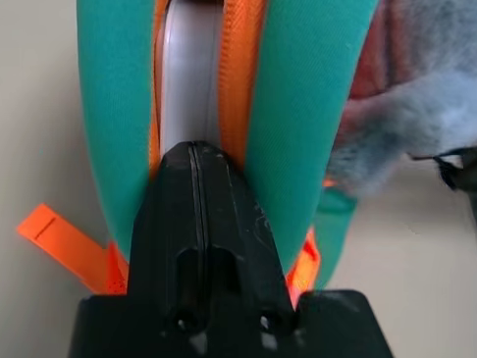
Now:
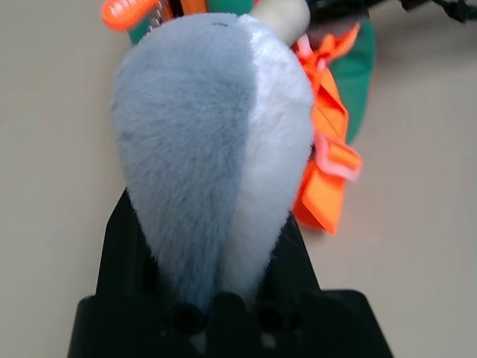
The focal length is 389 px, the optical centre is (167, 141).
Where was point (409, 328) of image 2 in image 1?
out of view
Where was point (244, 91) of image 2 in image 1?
moved
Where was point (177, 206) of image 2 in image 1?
moved
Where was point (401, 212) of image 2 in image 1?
out of view
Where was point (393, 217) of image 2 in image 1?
out of view
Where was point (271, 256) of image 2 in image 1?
on the gripper
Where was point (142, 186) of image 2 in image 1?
moved
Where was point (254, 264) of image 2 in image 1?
moved
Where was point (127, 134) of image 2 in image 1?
moved
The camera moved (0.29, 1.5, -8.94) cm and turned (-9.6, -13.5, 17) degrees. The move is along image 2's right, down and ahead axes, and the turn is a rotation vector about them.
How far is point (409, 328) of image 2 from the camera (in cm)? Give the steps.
Match in image 1: out of view, so can't triangulate
Depth ≈ 25.5 cm
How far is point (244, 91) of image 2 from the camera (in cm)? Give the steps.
Match in image 1: it moved, so can't triangulate
Depth ≈ 7.8 cm
